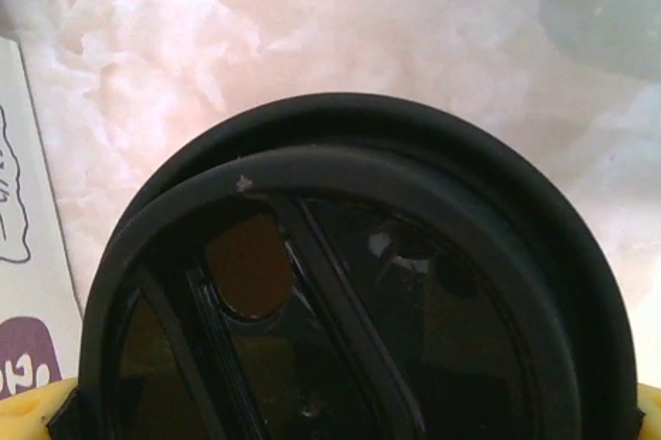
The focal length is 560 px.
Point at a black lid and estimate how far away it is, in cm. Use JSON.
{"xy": [358, 328], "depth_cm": 7.4}
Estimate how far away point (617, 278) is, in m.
0.175
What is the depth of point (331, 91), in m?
0.203
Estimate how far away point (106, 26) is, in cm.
22.5
